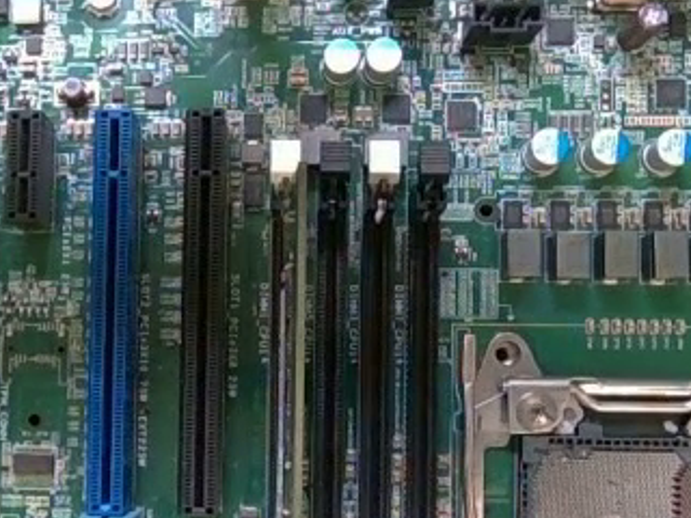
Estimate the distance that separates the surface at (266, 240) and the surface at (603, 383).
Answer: roughly 3.2 in
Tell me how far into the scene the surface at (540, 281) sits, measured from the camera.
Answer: roughly 7.8 in
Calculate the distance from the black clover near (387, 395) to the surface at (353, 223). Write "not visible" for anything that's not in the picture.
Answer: not visible
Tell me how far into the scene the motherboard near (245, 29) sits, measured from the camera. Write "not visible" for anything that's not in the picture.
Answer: roughly 8.0 in
